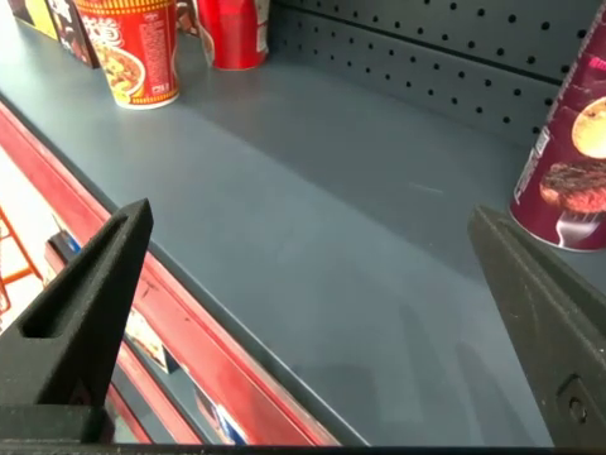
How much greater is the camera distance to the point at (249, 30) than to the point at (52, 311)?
39.1 cm.
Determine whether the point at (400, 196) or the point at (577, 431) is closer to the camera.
The point at (577, 431).
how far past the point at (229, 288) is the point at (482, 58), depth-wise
11.7 cm.
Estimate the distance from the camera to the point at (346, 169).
35.6 cm.
